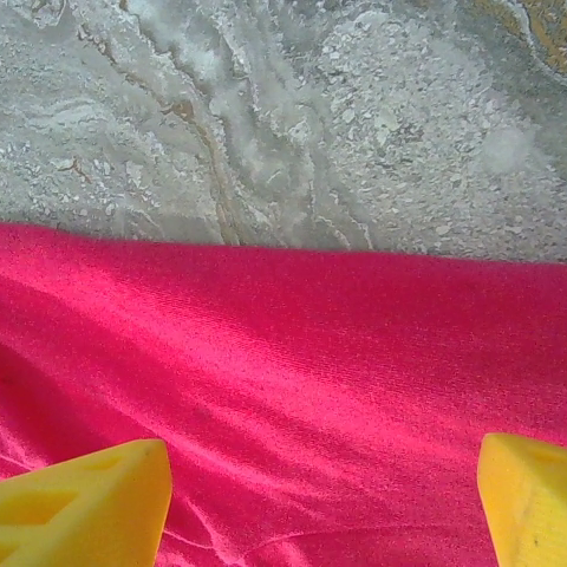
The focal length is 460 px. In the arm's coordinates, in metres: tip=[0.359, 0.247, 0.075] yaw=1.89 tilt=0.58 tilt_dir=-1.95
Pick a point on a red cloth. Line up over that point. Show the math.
Red cloth: pixel (321, 390)
Where the gripper would land: (391, 395)
Offset right in the image ~ -0.023 m
Offset up in the image ~ -0.002 m
Image right, in the arm's axes = (cos(yaw), sin(yaw)) = (cos(1.89), sin(1.89)) = (-0.314, 0.949)
Image up, in the arm's axes = (-sin(yaw), cos(yaw)) = (-0.949, -0.314)
Move = offset right * image right + offset up * image up = -0.023 * (-0.314, 0.949) + (-0.002) * (-0.949, -0.314) = (0.009, -0.021) m
Target = tip + move = (0.359, 0.247) + (0.009, -0.021) = (0.368, 0.226) m
Length of the move = sqrt(0.009**2 + (-0.021)**2) = 0.023 m
Lined up before moving (within 0.02 m)? 0.023 >= 0.02, so no
